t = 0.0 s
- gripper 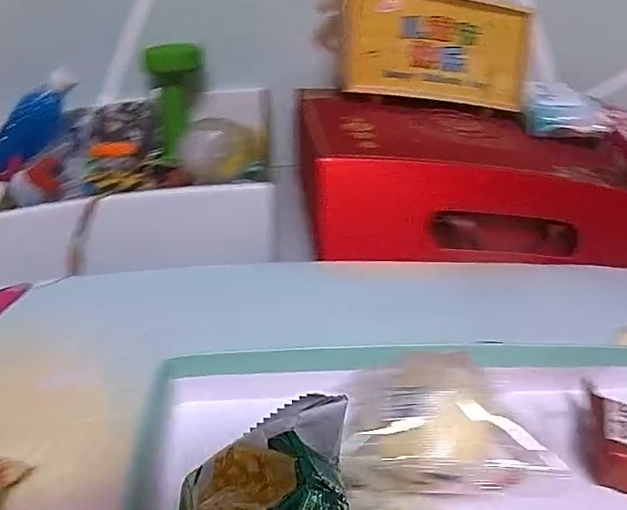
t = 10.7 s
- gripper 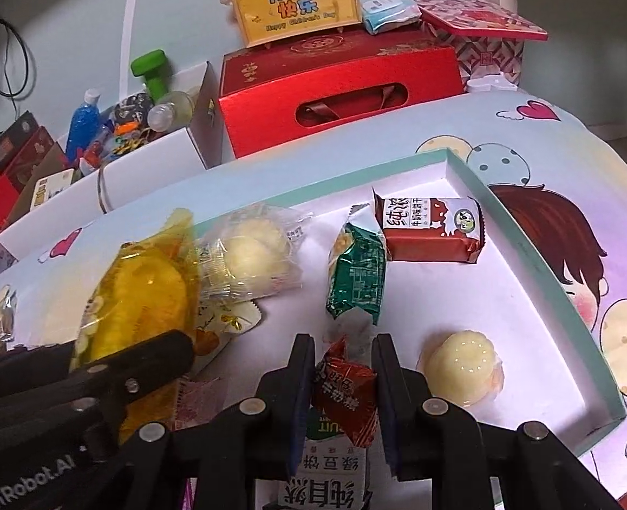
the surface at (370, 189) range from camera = 10.1 in
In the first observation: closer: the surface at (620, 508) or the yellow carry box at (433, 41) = the surface at (620, 508)
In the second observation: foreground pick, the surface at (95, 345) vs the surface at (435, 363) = the surface at (95, 345)
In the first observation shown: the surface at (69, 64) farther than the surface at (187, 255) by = 8.1 in
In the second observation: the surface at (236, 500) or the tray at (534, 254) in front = the surface at (236, 500)
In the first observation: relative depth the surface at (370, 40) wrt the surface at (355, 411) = 13.8 in
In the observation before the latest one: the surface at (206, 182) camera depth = 18.4 in
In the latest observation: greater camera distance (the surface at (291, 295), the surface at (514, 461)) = the surface at (291, 295)
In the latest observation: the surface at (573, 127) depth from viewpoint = 10.3 in
